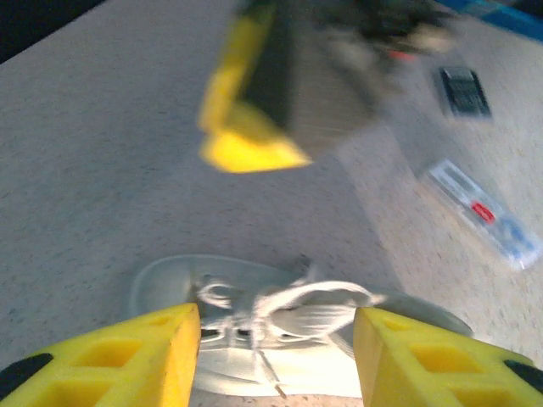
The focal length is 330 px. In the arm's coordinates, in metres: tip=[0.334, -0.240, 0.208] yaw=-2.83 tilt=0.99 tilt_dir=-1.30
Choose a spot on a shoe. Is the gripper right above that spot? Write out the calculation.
Shoe: at (280, 339)
Going straight down, the gripper lands at: (265, 360)
Offset right in the image ≈ 0.009 m
Offset up in the image ≈ 0.012 m
Image right, in the arm's axes = (cos(yaw), sin(yaw)) = (cos(-2.83), sin(-2.83)) = (-0.952, -0.307)
Image up, in the arm's axes = (-sin(yaw), cos(yaw)) = (0.307, -0.952)
Move = offset right × image right + offset up × image up = 0.009 × (-0.952, -0.307) + 0.012 × (0.307, -0.952) = (-0.005, -0.014) m
Target = tip + move = (0.334, -0.240) + (-0.005, -0.014) = (0.329, -0.254) m
Distance to move = √((-0.005)² + (-0.014)²) = 0.015 m
Lined up (within 0.02 m)? 0.015 < 0.02, so yes
